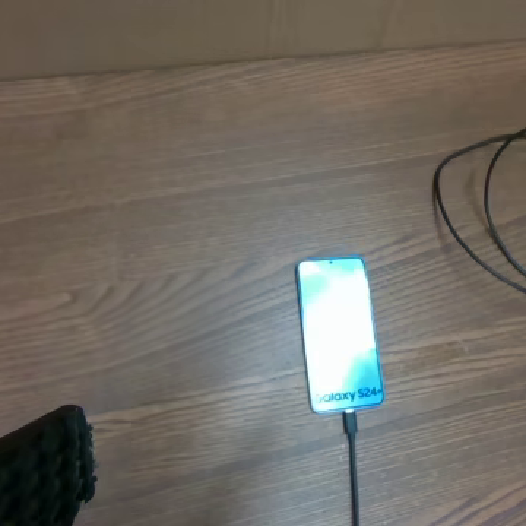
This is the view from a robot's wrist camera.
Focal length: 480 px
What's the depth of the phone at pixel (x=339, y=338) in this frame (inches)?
19.4 in
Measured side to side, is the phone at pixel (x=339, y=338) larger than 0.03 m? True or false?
True
